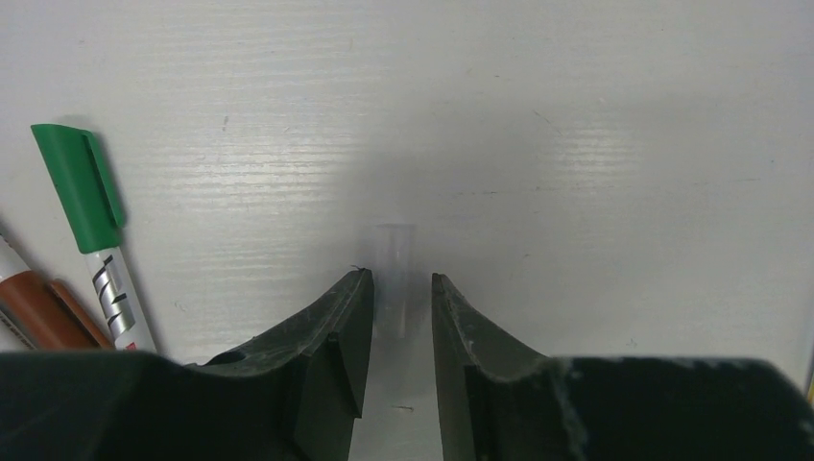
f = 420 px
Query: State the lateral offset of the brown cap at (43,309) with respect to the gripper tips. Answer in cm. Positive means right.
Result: -11.4
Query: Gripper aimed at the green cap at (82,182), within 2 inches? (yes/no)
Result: no
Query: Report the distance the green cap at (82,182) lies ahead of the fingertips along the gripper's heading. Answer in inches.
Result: 0.5
